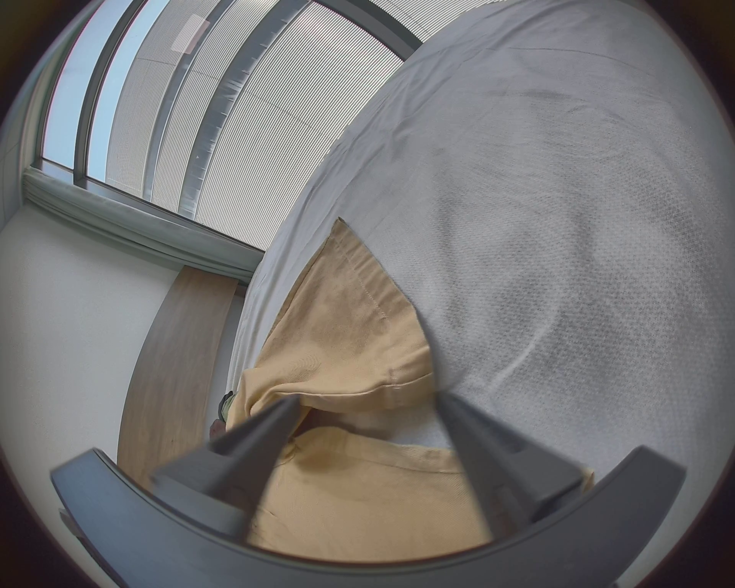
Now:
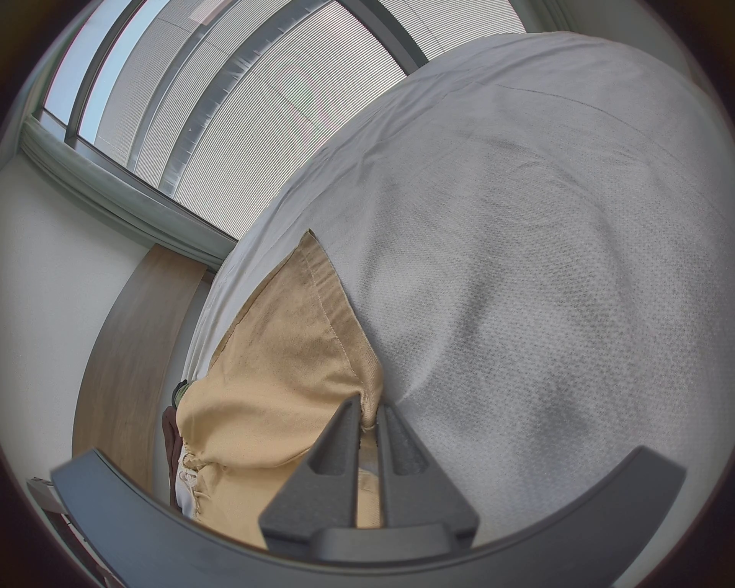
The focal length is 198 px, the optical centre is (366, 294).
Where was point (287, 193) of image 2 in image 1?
[310, 193]
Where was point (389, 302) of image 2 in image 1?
[481, 254]
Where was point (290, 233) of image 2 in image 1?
[326, 225]
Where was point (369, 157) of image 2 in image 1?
[398, 134]
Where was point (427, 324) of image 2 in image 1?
[537, 264]
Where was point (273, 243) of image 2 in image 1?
[307, 240]
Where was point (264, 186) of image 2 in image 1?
[282, 194]
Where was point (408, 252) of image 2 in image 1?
[485, 202]
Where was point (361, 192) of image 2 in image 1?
[402, 165]
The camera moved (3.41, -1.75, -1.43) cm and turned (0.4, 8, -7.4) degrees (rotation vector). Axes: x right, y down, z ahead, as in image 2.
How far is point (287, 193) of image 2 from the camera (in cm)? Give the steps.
Same point in image 1: (310, 193)
Lens distortion: too large to triangulate
Estimated depth ≈ 51.8 cm
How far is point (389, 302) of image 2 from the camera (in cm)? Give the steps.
Same point in image 1: (481, 254)
Lens distortion: too large to triangulate
Estimated depth ≈ 11.3 cm
